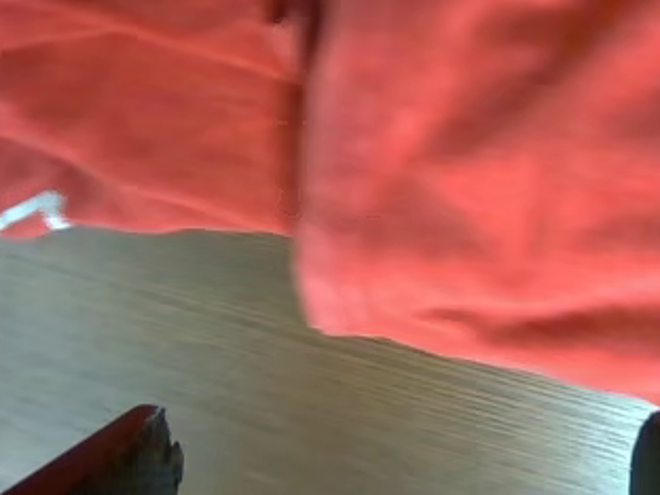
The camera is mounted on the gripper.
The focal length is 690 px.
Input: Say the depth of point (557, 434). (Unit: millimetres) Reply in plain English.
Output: It's 211 millimeters away.
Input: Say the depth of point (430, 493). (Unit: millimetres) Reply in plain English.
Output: It's 236 millimeters away.
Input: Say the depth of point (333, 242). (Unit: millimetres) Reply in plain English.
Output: It's 173 millimeters away.
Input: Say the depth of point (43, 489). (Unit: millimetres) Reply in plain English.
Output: It's 73 millimeters away.
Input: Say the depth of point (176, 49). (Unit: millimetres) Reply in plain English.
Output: It's 168 millimeters away.
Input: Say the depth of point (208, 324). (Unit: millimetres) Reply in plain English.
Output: It's 229 millimeters away.
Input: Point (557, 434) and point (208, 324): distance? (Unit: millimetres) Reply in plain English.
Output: It's about 115 millimeters.
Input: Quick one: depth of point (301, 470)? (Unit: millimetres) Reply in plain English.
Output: It's about 247 millimeters away.
